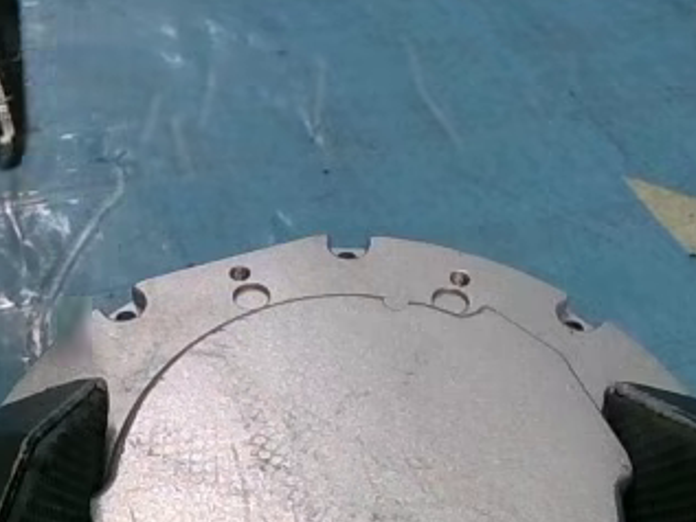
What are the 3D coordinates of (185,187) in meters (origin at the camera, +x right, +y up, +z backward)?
(-0.037, 0.016, -0.196)

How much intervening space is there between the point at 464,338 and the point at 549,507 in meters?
0.023

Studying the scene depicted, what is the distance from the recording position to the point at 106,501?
0.084 m

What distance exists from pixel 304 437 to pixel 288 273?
2.8cm

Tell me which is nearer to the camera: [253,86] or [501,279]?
[501,279]

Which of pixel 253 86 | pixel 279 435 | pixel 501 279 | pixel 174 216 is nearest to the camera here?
pixel 279 435

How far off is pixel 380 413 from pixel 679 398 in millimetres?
33

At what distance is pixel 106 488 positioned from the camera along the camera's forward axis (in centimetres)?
8.6

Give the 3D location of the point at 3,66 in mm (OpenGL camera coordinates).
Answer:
(-40, 22, -98)

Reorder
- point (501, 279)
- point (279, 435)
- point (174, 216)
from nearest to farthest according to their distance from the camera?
point (279, 435), point (501, 279), point (174, 216)

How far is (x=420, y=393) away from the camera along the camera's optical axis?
98 mm

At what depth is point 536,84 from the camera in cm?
24.6

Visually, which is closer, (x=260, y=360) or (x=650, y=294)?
(x=260, y=360)

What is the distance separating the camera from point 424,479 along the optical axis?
0.089m

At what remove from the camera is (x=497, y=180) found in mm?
213

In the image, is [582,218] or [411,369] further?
[582,218]

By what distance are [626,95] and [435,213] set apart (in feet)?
0.265

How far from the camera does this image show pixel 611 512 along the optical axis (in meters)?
0.090

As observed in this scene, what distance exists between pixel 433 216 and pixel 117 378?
0.368 feet

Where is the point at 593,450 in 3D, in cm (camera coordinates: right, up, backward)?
(2.6, -2.1, -9.5)

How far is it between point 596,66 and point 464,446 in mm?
189

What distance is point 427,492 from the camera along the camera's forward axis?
0.088 meters

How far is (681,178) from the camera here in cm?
22.4
